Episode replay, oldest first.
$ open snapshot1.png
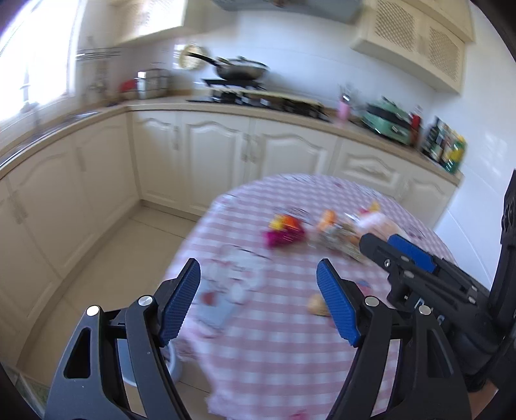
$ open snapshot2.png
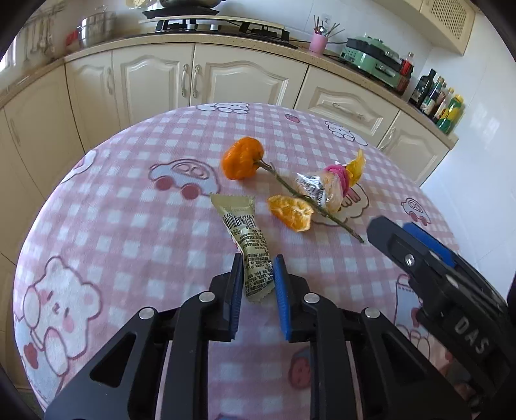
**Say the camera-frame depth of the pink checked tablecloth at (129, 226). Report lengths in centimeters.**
12.5 cm

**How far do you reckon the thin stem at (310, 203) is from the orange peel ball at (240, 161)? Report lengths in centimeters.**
6.5 cm

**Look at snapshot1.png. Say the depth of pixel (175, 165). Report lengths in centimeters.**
108.9 cm

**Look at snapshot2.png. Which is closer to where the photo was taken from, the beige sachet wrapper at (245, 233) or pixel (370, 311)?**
pixel (370, 311)

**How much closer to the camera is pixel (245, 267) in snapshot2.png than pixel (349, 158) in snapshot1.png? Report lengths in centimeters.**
71.6 cm

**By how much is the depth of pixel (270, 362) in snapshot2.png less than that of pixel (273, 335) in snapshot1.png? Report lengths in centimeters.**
8.6 cm

